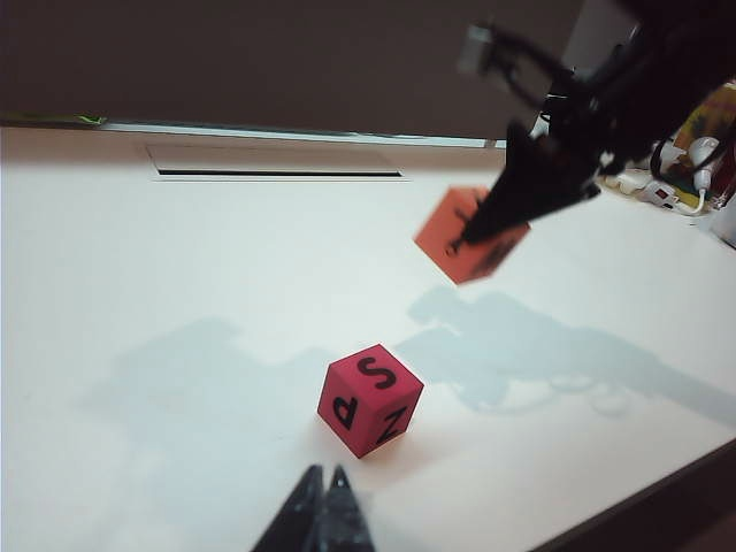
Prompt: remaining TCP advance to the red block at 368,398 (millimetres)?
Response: 203 millimetres

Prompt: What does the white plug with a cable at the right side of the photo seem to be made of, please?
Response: The white plug seems to be made of plastic.

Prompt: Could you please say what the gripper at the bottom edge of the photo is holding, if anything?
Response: Nothing at the moment

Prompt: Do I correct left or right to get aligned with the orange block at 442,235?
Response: right

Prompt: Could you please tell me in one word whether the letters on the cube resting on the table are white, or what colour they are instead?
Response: Black

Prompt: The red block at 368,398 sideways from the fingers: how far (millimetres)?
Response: right 1 millimetre

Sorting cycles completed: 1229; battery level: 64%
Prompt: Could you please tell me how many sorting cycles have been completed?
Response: 1229 sorting cycles

